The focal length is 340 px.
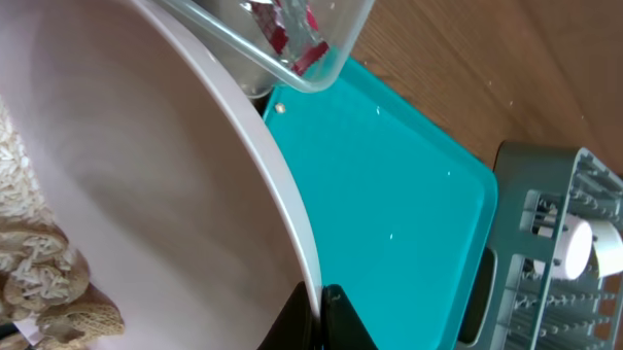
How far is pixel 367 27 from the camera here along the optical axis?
336mm

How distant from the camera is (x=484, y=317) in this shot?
488 millimetres

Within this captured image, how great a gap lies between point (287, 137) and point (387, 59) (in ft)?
0.493

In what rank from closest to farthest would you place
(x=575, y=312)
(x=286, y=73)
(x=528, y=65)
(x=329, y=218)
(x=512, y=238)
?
(x=286, y=73) → (x=329, y=218) → (x=512, y=238) → (x=528, y=65) → (x=575, y=312)

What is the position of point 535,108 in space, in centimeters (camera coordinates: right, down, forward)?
(39.6, -11.7, 57.8)

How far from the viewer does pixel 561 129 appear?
2.155ft

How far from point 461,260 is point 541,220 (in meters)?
0.122

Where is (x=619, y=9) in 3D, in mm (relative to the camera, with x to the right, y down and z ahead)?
(436, -234, 464)

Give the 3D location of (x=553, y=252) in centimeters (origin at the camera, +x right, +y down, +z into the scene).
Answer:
(32.7, 10.5, 43.9)

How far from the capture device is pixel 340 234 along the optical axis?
1.127ft

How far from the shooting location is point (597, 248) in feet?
1.839

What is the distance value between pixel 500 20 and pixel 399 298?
41.7cm

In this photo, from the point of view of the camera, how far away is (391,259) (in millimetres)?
395

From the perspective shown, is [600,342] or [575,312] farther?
[600,342]

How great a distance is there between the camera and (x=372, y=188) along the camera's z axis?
362mm

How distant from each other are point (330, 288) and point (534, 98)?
2.097 ft

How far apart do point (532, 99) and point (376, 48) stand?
0.383 m

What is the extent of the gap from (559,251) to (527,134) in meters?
0.203

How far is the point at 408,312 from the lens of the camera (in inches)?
16.88

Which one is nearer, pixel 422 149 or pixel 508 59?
pixel 422 149

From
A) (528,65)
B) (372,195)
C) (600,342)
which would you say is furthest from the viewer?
(600,342)

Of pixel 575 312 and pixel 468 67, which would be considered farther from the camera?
pixel 575 312

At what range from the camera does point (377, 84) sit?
1.087 feet
